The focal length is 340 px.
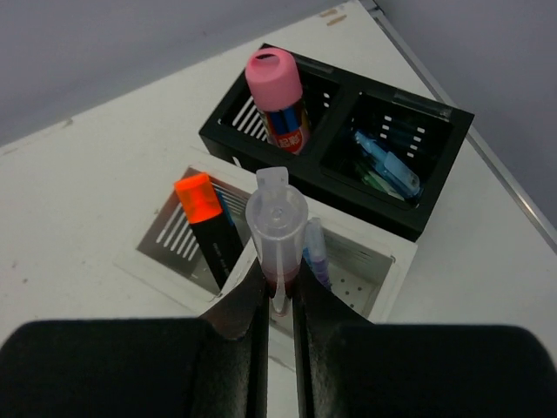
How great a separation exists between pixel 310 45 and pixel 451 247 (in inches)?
12.80

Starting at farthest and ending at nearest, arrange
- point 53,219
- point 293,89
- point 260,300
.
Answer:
1. point 53,219
2. point 293,89
3. point 260,300

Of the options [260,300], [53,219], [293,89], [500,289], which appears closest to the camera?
[260,300]

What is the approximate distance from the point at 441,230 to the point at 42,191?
485mm

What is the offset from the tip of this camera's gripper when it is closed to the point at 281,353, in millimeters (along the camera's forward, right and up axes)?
(61, -1, -68)

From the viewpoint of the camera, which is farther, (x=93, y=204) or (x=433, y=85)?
(x=433, y=85)

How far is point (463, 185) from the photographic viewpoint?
1.227 feet

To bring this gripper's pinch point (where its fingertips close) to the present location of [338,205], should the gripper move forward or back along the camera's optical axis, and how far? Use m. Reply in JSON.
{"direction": "forward", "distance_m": 0.104}

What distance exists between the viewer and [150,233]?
25.5 centimetres

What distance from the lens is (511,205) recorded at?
14.15 inches

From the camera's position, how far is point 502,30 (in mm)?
348

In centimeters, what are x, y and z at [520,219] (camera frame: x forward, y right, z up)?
(35.3, 24.5, -0.5)

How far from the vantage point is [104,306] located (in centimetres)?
36.9

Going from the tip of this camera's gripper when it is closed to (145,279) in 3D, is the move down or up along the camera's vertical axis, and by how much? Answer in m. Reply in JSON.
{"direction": "down", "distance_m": 0.028}

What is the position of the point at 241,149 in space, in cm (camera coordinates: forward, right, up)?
(26.7, -3.4, 5.1)

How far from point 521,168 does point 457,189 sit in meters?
0.083

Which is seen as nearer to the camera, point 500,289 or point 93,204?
point 500,289

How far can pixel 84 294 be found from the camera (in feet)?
1.237

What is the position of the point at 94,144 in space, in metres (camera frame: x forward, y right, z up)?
(0.452, -0.254, 0.093)

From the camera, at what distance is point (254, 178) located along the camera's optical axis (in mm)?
256

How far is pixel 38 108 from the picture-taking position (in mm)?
481

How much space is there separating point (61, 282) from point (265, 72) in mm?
326

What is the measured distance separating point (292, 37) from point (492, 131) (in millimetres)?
292

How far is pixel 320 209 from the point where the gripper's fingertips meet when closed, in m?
0.096

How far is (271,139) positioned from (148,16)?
11.12 inches

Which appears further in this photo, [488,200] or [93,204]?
[93,204]

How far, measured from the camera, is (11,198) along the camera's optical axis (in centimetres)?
43.5
